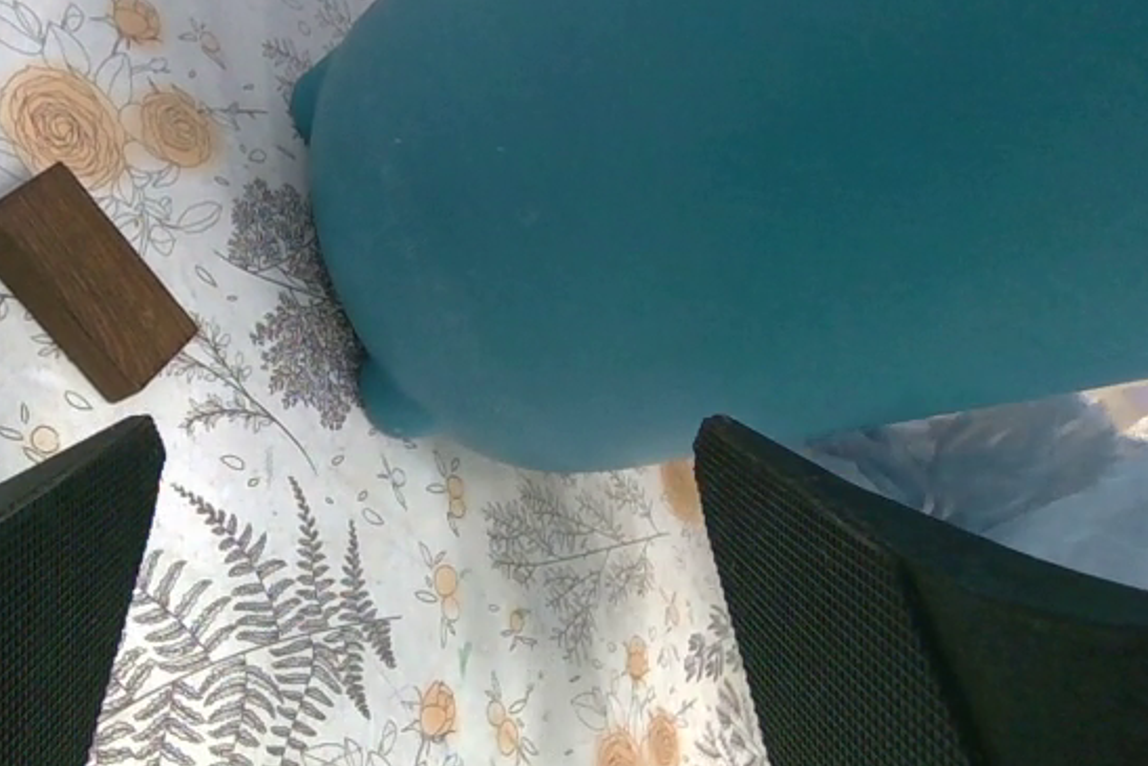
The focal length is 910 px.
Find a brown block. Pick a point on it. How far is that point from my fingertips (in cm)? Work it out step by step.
Where the fingertips would meet: pixel (429, 426), depth: about 14.9 cm
Brown block: pixel (47, 240), depth: about 23.1 cm
Ahead = object depth - fingertip depth = 23.1 - 14.9 = 8.2 cm
Right of the fingertips: about -9.9 cm
Down from the fingertips: about -3.7 cm
Distance = sqrt(ahead^2 + right^2 + down^2) = sqrt(8.2^2 + (-9.9)^2 + (-3.7)^2) = 13.4 cm
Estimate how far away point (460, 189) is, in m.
0.259
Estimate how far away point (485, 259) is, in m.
0.259
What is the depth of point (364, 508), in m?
0.307
